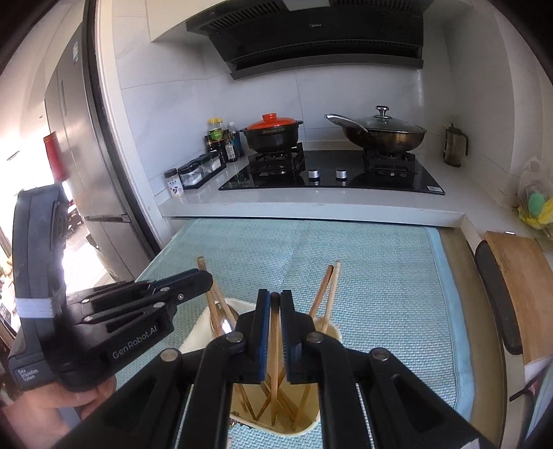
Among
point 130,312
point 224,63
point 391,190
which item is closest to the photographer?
point 130,312

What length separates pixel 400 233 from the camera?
0.454 metres

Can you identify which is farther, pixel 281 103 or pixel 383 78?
pixel 281 103

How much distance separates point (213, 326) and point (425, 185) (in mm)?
667

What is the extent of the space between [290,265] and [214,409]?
417 mm

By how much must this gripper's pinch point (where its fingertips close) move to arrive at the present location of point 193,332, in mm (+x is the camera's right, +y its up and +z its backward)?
(-93, -72, -88)

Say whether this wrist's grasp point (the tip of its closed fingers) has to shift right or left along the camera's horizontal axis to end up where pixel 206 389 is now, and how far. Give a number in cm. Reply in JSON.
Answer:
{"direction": "left", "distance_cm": 2.1}

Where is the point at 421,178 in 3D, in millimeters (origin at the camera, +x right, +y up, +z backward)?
(486, 200, -553)

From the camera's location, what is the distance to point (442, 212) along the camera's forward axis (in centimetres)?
41.0

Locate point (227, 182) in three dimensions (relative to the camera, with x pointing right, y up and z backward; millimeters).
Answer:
(-171, 211, -760)

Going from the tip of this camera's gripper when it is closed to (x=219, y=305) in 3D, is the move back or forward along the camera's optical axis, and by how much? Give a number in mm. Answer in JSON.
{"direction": "forward", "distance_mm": 113}

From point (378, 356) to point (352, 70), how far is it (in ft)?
3.470

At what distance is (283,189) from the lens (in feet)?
2.062

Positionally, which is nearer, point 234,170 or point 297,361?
point 297,361

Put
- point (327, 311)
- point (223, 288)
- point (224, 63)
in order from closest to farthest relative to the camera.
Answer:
point (327, 311) → point (223, 288) → point (224, 63)

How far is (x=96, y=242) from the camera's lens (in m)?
1.207

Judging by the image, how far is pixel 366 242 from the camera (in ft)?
1.501

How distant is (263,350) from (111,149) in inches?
32.35

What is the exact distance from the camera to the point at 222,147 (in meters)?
0.977

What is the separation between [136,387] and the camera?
0.148ft

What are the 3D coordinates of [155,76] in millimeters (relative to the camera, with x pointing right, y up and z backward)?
(-484, 664, -576)

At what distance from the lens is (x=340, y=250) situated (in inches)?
17.98

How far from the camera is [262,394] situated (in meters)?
0.224

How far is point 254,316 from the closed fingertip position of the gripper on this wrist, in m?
0.035

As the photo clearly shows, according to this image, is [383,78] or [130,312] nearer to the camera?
[130,312]

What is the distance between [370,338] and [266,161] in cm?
68.7

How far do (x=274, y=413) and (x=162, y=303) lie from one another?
20.6cm
